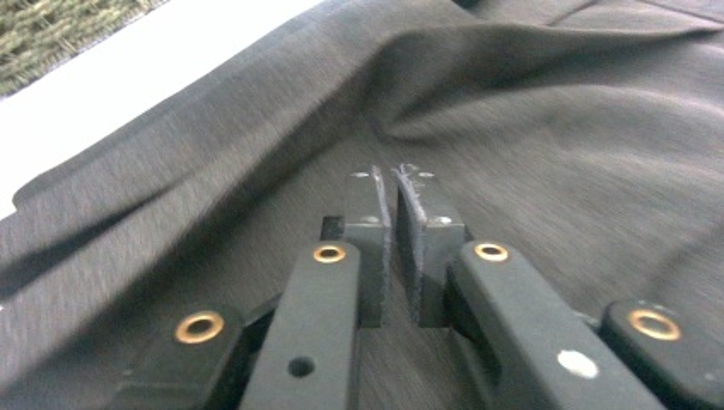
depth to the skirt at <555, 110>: 13.7 centimetres
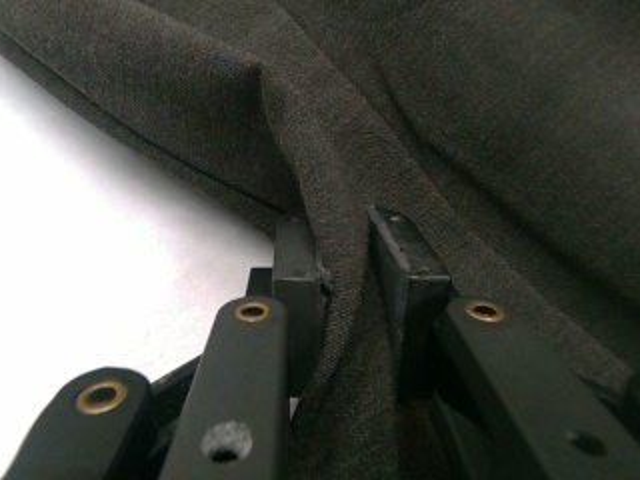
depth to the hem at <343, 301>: 8.3 centimetres
